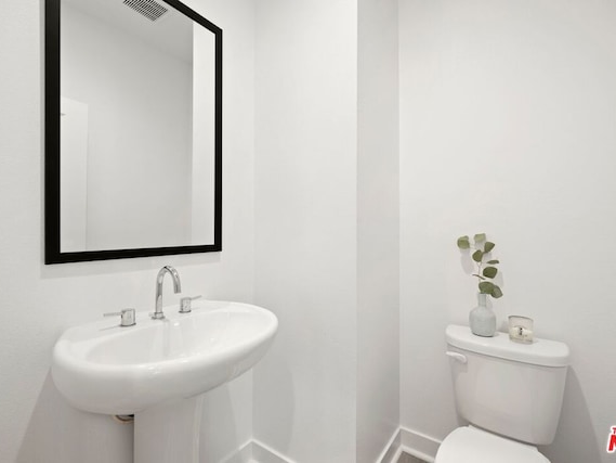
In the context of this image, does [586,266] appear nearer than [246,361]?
No

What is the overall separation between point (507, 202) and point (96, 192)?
1.57 meters

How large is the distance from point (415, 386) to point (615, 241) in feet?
3.42

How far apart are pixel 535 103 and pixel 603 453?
1403 millimetres

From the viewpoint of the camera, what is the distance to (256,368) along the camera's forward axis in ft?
4.71

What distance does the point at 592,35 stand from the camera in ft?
3.81

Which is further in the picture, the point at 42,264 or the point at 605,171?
the point at 605,171

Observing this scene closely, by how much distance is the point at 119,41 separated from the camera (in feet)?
3.36

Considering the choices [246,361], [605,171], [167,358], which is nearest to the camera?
[246,361]

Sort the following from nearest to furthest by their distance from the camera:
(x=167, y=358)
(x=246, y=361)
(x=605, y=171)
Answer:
1. (x=246, y=361)
2. (x=167, y=358)
3. (x=605, y=171)

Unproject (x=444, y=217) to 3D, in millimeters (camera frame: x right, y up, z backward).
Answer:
(658, 67, -1441)

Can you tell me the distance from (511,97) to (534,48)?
8.1 inches

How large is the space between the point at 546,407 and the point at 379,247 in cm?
81

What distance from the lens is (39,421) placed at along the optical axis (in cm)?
82

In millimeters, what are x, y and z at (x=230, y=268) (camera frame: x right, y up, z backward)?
(-344, -164, -1344)

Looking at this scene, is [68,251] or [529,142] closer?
[68,251]

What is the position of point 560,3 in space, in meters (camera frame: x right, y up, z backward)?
(1.03, 0.93, -1.21)

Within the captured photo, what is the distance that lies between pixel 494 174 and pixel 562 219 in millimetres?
315

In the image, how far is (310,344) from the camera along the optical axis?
1267 mm

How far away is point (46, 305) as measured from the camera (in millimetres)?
833

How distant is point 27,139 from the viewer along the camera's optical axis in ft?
2.64

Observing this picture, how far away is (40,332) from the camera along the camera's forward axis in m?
0.82

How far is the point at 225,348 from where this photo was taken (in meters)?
0.74
